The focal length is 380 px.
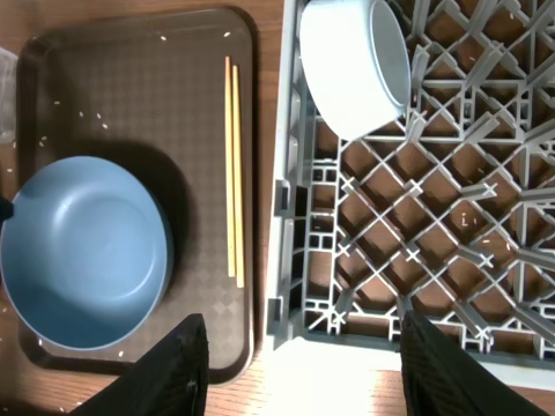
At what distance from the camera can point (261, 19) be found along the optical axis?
0.409m

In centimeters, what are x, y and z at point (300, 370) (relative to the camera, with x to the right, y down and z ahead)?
(2.4, 17.0, 39.2)

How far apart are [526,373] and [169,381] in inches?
13.88

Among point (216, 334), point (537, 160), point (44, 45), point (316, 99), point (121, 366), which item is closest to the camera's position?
point (316, 99)

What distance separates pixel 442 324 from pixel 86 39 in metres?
0.513

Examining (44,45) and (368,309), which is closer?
(368,309)

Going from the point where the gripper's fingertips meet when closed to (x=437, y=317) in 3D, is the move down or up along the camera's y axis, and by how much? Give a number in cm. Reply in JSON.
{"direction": "down", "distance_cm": 7.0}

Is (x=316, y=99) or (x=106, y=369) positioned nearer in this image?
(x=316, y=99)

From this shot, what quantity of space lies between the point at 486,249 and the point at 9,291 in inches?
19.87

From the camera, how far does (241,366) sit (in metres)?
0.398

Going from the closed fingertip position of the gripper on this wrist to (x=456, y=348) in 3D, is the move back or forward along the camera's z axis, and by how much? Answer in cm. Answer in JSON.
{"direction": "back", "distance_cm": 2.0}

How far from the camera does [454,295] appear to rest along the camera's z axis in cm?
34.4

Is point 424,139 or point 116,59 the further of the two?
point 116,59

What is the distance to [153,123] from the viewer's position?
17.36 inches

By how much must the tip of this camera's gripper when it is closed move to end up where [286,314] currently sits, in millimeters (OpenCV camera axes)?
(1, 59, 236)

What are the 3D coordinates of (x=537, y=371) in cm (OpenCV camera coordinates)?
(22.7, 14.3, 30.8)

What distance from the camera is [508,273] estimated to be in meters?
0.330

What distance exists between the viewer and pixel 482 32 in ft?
1.092

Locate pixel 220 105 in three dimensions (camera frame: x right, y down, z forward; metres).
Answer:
(-0.062, -0.113, 0.418)

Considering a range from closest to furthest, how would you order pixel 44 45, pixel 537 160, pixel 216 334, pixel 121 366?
pixel 537 160 → pixel 216 334 → pixel 121 366 → pixel 44 45

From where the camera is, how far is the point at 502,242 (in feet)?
1.096

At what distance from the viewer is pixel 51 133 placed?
0.478 meters

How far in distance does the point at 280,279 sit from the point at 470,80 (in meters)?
0.248

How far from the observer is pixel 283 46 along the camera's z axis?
30.1cm

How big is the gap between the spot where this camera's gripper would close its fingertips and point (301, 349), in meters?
0.291

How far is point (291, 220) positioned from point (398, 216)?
0.112m

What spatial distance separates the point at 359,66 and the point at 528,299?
10.25 inches
